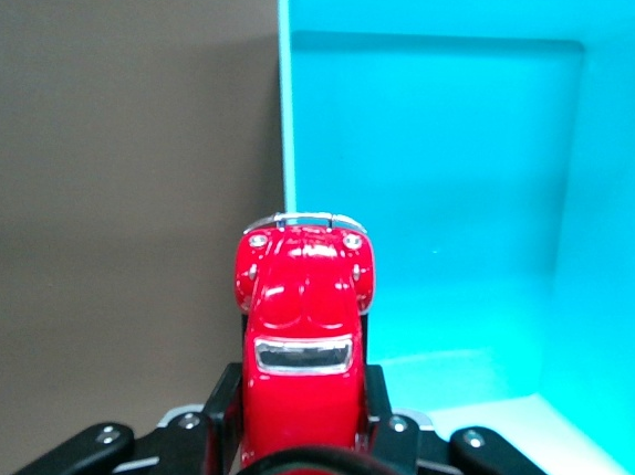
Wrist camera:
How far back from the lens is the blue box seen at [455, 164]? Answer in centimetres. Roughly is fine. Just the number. 36
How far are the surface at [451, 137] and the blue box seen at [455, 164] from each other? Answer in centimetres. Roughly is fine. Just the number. 2
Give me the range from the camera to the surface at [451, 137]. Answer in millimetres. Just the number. 349
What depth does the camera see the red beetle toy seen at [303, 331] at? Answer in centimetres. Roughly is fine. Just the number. 13
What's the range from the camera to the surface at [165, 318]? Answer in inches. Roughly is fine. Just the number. 14
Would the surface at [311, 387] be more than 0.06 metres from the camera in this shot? Yes.
